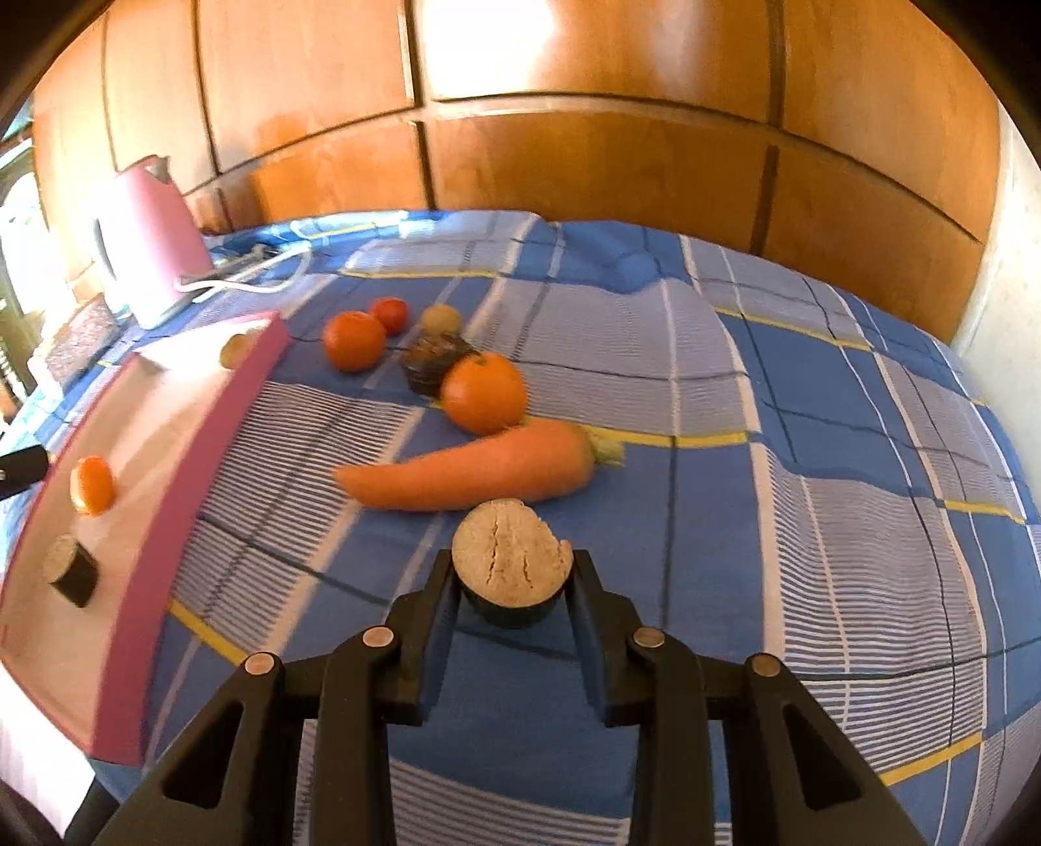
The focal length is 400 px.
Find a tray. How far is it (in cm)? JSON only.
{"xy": [170, 494], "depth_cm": 13.5}
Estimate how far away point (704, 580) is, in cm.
13.2
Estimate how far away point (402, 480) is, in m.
0.151
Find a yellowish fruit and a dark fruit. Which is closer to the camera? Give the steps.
Yellowish fruit: at (441, 319), depth: about 24.1 cm
Dark fruit: at (433, 361), depth: about 20.5 cm
Compare the depths: 20.5 < 24.1
Answer: dark fruit
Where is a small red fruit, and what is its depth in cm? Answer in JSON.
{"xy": [391, 313], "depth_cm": 25.1}
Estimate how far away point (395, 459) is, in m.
0.184
